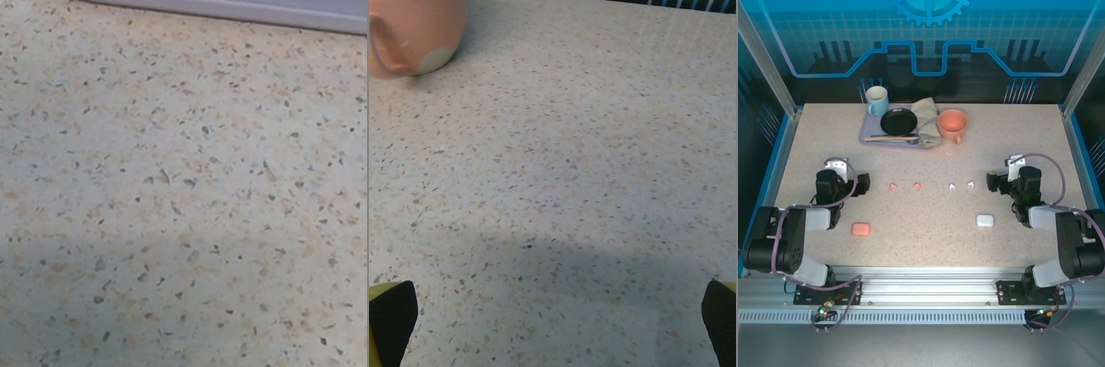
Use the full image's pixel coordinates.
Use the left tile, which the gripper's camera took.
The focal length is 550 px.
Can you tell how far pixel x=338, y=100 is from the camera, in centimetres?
about 24.0 cm

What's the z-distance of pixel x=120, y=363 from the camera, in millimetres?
about 157 mm

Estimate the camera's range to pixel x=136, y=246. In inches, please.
about 7.0 in

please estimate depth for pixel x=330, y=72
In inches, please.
about 9.8 in

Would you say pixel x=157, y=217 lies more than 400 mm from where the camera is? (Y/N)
N

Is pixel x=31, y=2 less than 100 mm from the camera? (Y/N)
N

